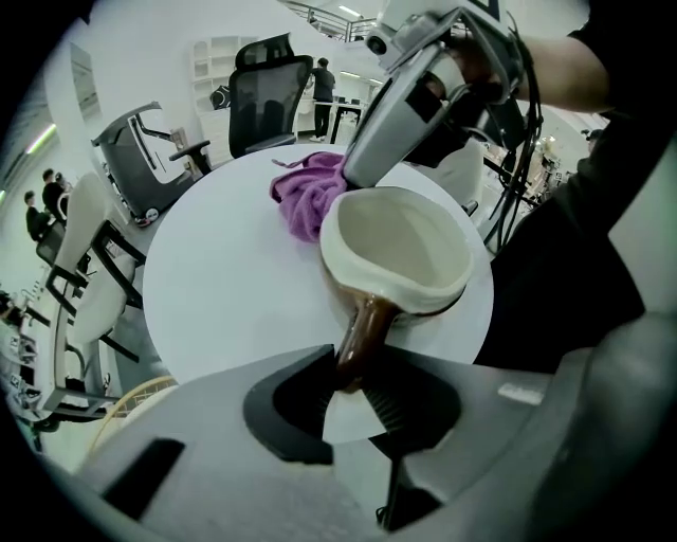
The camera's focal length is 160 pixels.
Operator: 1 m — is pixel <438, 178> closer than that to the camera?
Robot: yes
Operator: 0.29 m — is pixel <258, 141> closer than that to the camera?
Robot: no
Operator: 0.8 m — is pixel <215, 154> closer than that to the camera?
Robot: no
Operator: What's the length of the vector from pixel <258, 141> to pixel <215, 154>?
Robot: 2.121 m
